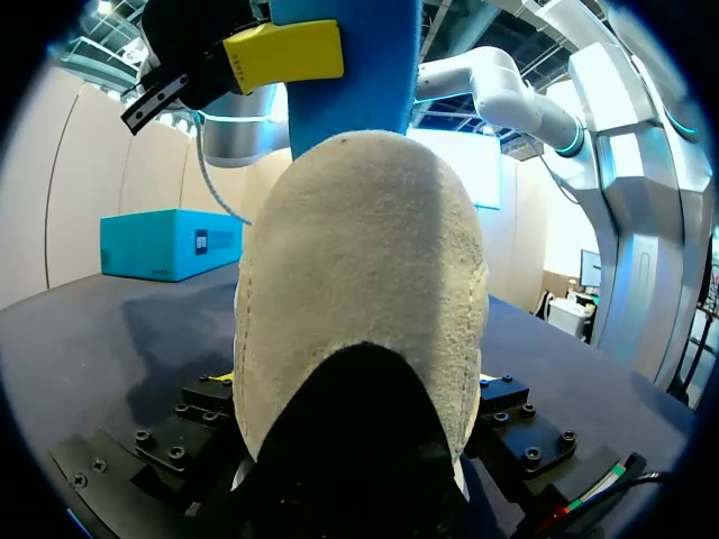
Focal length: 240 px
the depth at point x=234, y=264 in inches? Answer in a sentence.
Looking through the camera, point x=234, y=264 is about 24 inches away.
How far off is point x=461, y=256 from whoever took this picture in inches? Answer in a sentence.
The camera sees point x=461, y=256 at a depth of 3 inches.
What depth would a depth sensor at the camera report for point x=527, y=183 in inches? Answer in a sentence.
Seen from the camera, point x=527, y=183 lies at a depth of 82 inches.
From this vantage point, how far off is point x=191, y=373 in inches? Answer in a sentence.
The depth of point x=191, y=373 is 5 inches.
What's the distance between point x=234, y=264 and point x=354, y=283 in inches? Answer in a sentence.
Measured in 3D, the distance from point x=234, y=264 to point x=354, y=283 is 25 inches.
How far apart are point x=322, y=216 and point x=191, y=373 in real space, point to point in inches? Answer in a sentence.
The Euclidean distance from point x=322, y=216 to point x=191, y=373 measures 6 inches.
